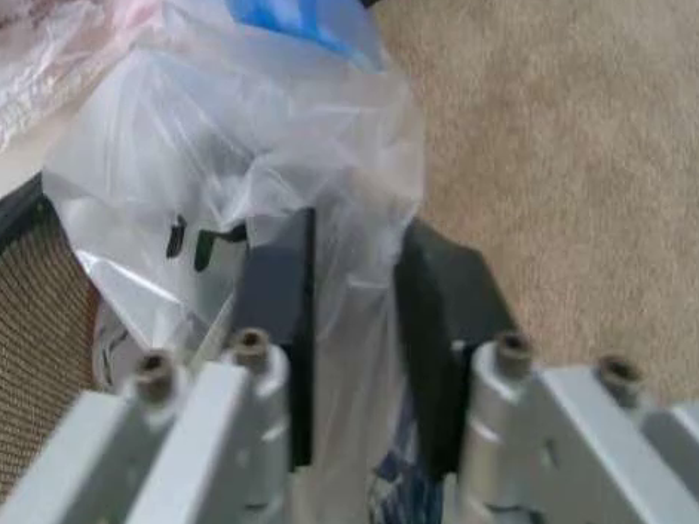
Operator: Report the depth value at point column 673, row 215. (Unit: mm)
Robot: 644 millimetres.
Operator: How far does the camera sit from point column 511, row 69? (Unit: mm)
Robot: 669 millimetres.
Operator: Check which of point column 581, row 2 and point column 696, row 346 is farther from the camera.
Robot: Point column 581, row 2.
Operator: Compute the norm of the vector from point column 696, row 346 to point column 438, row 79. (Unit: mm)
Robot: 388 millimetres.
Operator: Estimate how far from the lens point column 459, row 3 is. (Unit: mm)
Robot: 684 millimetres.
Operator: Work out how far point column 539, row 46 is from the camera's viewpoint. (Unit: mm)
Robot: 686 millimetres.
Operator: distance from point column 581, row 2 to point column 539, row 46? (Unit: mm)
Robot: 102 millimetres.
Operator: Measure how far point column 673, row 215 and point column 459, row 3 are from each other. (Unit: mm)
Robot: 347 millimetres.
